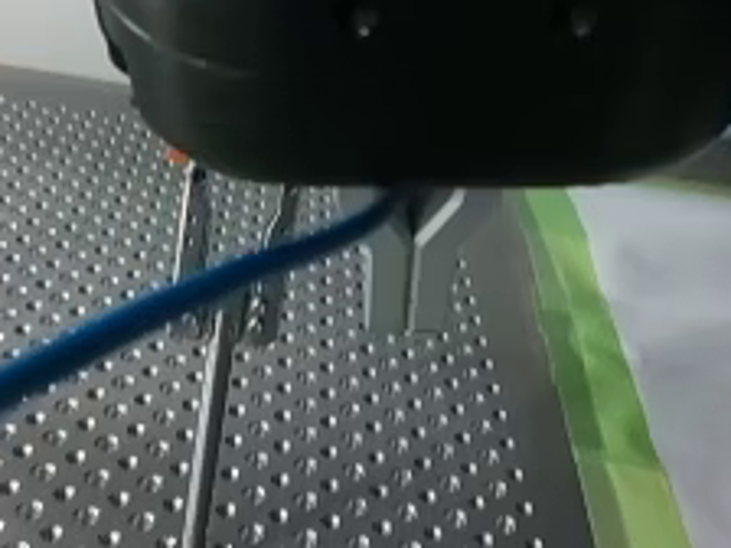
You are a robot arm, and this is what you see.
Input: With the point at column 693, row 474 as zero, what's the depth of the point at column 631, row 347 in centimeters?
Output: 8.2
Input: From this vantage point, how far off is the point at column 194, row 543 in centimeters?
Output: 33.6
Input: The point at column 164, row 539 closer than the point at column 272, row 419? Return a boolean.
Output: true
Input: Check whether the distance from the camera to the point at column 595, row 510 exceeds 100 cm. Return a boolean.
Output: false
